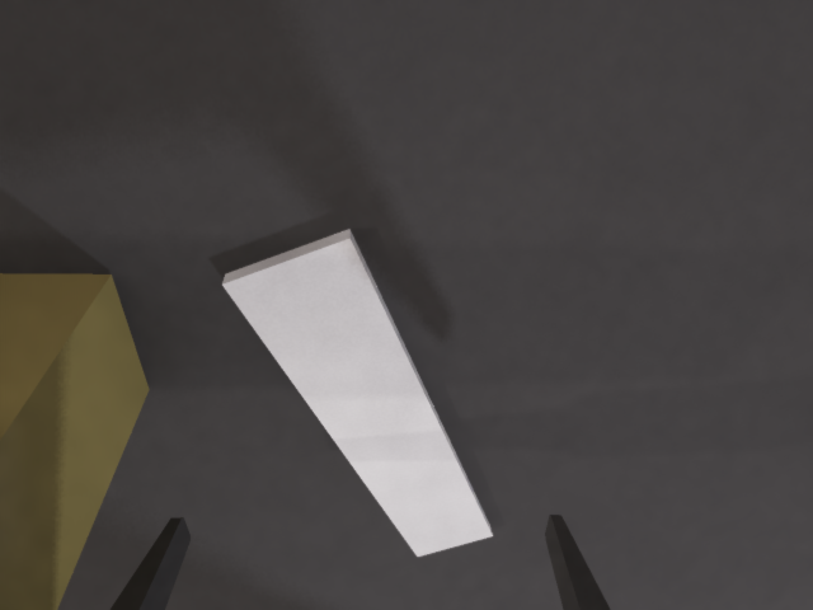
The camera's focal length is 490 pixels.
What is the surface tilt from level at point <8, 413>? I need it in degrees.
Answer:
90°
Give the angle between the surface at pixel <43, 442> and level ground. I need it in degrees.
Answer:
90°
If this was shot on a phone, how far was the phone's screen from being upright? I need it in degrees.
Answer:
53°
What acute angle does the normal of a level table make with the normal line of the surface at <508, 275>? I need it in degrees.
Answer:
0°
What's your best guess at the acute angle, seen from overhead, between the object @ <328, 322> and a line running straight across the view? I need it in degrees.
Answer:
71°
